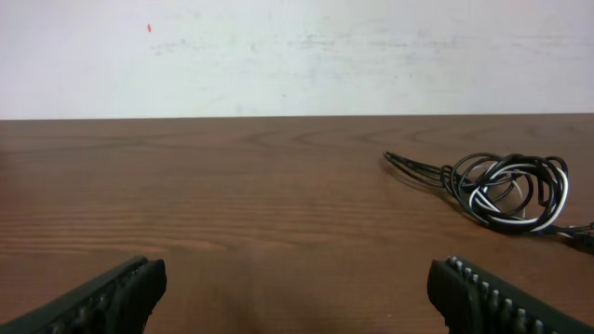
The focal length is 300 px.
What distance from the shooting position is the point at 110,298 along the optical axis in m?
0.074

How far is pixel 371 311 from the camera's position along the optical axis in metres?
0.262

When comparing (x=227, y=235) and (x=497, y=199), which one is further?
(x=497, y=199)

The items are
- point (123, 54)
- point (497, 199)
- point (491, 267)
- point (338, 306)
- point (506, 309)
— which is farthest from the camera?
point (123, 54)

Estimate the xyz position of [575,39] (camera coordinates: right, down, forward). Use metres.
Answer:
(0.536, -0.245, 0.572)

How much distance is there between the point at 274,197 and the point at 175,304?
6.74 inches

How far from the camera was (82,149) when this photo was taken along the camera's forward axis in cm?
49.7

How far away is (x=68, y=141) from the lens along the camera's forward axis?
0.518m

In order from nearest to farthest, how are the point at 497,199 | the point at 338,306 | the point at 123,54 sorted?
the point at 338,306
the point at 497,199
the point at 123,54

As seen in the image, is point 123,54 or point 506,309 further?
point 123,54

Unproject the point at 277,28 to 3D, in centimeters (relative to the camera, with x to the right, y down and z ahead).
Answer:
(-3.4, -24.5, 53.3)

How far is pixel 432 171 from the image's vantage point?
1.439 feet

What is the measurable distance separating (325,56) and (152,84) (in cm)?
33.1

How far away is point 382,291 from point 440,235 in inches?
4.32

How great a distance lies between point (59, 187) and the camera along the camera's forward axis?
40.8cm

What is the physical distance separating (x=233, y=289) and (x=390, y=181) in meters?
0.260

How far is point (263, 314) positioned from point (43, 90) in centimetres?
60.7

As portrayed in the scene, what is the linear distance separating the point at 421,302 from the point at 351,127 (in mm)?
369

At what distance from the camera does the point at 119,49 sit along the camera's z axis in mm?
536

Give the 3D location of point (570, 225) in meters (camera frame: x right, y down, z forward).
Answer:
(0.324, 0.070, 0.352)

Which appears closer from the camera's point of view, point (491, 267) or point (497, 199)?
point (491, 267)

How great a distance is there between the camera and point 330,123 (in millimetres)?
596

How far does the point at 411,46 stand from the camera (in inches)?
22.14
